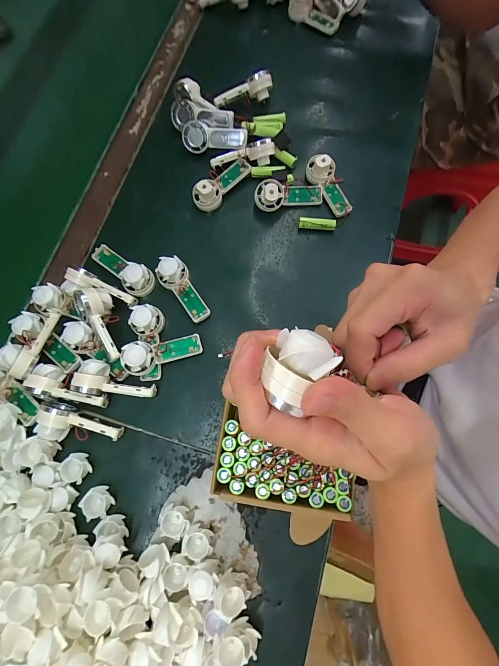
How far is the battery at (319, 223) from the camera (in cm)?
41.8
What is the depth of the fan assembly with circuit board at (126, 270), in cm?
39.7
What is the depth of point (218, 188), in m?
0.417
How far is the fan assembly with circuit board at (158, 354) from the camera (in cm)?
36.4
